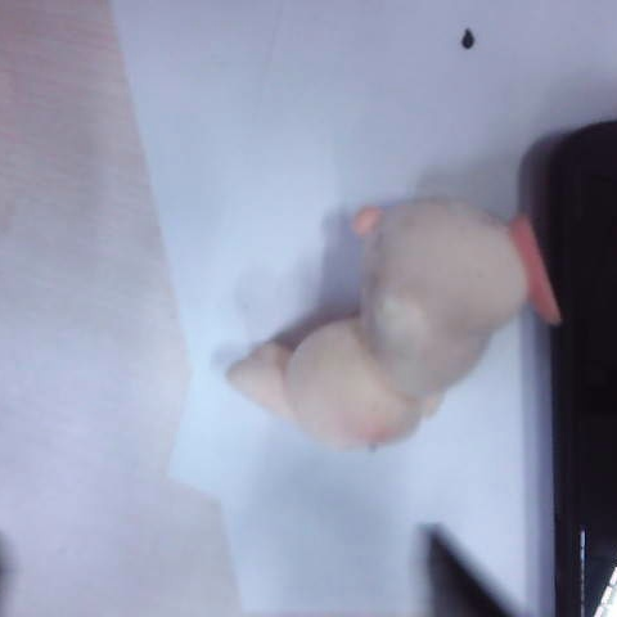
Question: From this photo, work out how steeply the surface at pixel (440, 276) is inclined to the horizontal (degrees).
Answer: 15°

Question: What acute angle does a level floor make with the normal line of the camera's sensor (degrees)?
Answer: 73°

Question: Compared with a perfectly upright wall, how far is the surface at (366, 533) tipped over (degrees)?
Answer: 90°

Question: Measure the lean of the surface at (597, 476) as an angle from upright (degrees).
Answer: 86°

